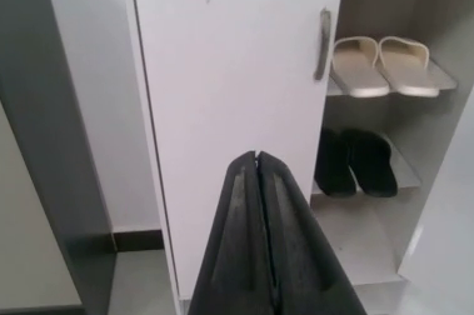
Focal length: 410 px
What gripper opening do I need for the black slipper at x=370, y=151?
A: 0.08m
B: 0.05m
A
